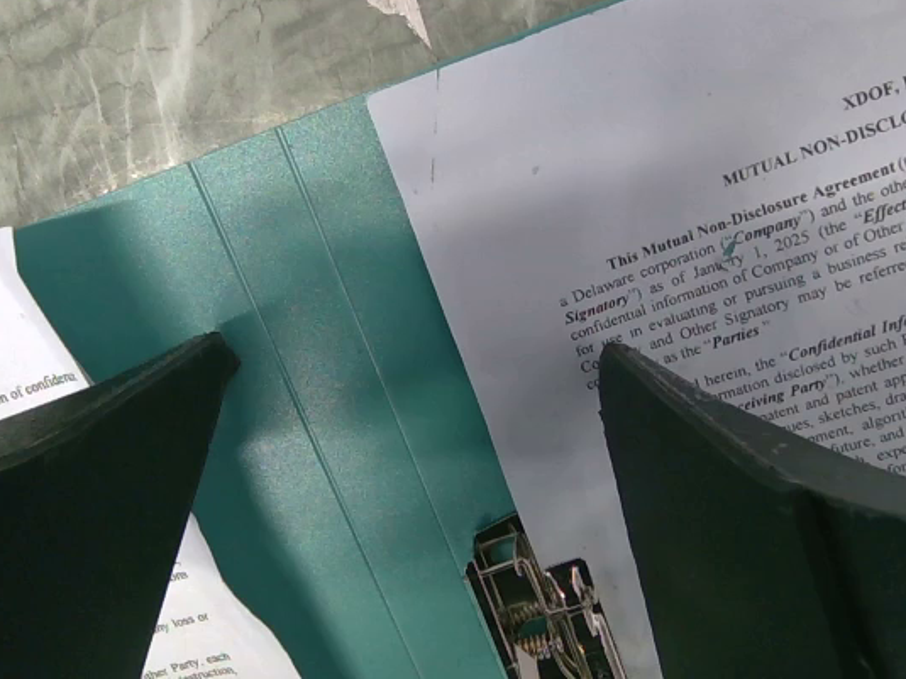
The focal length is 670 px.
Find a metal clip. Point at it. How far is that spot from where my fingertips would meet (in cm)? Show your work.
Where the fingertips would meet: pixel (408, 356), depth ≈ 14.9 cm
Metal clip: pixel (544, 615), depth ≈ 16.3 cm
Ahead = object depth − fingertip depth = 16.3 − 14.9 = 1.4 cm
Right of the fingertips ≈ 3.3 cm
Down from the fingertips ≈ 6.6 cm
Straight-line distance = √(ahead² + right² + down²) = √(1.4² + 3.3² + 6.6²) = 7.5 cm
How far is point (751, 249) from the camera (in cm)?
14.5
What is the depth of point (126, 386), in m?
0.11
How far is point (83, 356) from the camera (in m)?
0.15
